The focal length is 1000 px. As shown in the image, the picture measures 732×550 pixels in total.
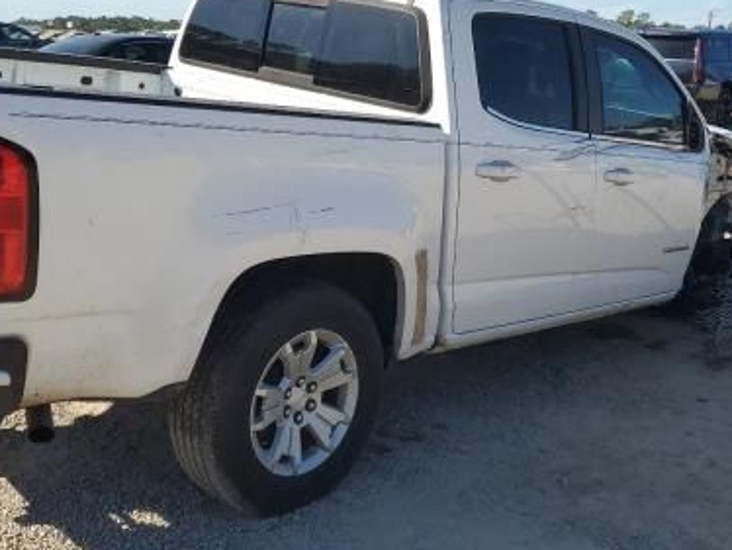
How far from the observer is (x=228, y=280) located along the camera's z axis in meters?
3.18

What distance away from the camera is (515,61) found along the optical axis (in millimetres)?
4361

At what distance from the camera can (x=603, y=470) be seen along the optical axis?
4.29m

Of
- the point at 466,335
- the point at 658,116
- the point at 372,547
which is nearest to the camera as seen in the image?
the point at 372,547

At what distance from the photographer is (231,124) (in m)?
3.08

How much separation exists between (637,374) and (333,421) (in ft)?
7.68

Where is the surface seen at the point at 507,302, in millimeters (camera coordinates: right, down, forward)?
(618, 119, 4424)

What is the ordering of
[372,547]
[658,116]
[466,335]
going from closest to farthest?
[372,547] → [466,335] → [658,116]

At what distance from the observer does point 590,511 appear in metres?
3.91

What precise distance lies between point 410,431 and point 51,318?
6.86 feet

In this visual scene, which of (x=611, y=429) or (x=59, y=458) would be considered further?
(x=611, y=429)

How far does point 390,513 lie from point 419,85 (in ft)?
5.53

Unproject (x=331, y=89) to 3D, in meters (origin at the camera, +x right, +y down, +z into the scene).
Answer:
(-0.15, -0.82, 4.40)

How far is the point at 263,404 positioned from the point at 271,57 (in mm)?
1890

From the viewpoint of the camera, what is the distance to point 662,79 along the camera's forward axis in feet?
17.5

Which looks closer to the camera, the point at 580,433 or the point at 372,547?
the point at 372,547

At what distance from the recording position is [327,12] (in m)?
4.44

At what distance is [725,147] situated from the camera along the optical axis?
20.2 ft

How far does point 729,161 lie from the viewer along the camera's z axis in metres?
6.17

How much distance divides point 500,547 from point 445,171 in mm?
1409

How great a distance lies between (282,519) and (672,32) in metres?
15.1

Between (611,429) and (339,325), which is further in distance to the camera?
(611,429)

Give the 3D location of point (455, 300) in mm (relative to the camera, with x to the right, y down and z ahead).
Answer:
(363, 104, 4130)
